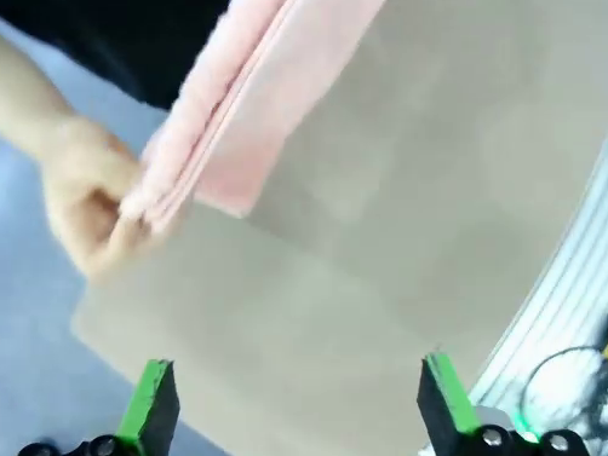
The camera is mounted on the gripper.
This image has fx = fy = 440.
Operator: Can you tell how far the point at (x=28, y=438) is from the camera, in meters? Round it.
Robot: About 1.71 m
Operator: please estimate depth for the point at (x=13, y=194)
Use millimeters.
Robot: About 1754 mm
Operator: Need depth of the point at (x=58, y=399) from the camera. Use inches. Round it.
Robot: About 66 in
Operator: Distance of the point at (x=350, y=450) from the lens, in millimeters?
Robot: About 602 mm
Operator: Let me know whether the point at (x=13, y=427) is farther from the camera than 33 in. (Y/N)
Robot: Y
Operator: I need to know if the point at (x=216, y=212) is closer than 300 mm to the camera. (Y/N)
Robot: N
